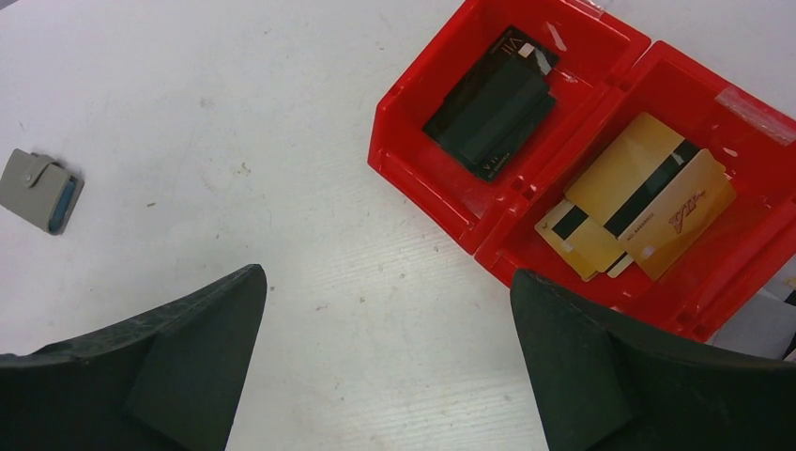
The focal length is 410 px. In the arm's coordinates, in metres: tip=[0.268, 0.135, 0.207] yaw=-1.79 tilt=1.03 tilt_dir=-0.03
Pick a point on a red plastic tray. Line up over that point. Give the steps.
Red plastic tray: at (609, 85)
Spot straight below the gripper: (462, 275)
Error right in the picture ~ 0.107 m
Error up in the picture ~ 0.118 m
Picture right, in the arm's axes = (cos(yaw), sin(yaw)) = (cos(-1.79), sin(-1.79)) = (-0.217, -0.976)
Picture up, in the arm's axes = (-sin(yaw), cos(yaw)) = (0.976, -0.217)
Move = error right * picture right + error up * picture up = 0.107 * (-0.217, -0.976) + 0.118 * (0.976, -0.217) = (0.092, -0.130) m
Goal = tip + move = (0.268, 0.135) + (0.092, -0.130) = (0.360, 0.005) m
Distance to move = sqrt(0.092**2 + (-0.130)**2) = 0.159 m
Lined up before the move (within 0.02 m)? 0.159 >= 0.02, so no
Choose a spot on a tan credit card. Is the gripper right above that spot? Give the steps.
Tan credit card: at (697, 196)
Spot straight below the gripper: (462, 275)
Error right in the picture ~ 0.170 m
Error up in the picture ~ 0.054 m
Picture right, in the arm's axes = (cos(yaw), sin(yaw)) = (cos(-1.79), sin(-1.79)) = (-0.217, -0.976)
Picture up, in the arm's axes = (-sin(yaw), cos(yaw)) = (0.976, -0.217)
Move = error right * picture right + error up * picture up = 0.170 * (-0.217, -0.976) + 0.054 * (0.976, -0.217) = (0.016, -0.178) m
Goal = tip + move = (0.268, 0.135) + (0.016, -0.178) = (0.284, -0.043) m
Distance to move = sqrt(0.016**2 + (-0.178)**2) = 0.179 m
Lined up (within 0.02 m)? 0.179 >= 0.02, so no
